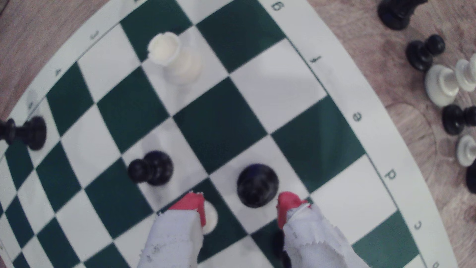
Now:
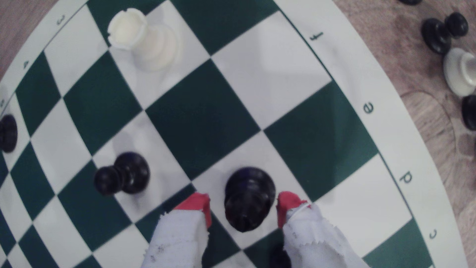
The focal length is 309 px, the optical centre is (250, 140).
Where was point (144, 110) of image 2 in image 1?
[171, 116]
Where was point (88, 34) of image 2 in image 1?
[121, 49]
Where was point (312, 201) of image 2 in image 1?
[309, 193]
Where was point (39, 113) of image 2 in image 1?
[70, 115]
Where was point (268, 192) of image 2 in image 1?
[274, 182]
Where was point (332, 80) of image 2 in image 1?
[327, 95]
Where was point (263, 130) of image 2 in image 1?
[270, 134]
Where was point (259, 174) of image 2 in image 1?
[265, 169]
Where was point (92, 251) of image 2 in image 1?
[113, 239]
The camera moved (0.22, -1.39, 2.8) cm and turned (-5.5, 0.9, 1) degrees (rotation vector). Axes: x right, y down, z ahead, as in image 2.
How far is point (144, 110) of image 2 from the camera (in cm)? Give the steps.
In image 1: (171, 116)
Lens distortion: too large to triangulate
Estimated depth ≈ 12.9 cm
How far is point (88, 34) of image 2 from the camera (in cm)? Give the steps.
In image 1: (121, 49)
Lens distortion: too large to triangulate
Estimated depth ≈ 12.9 cm
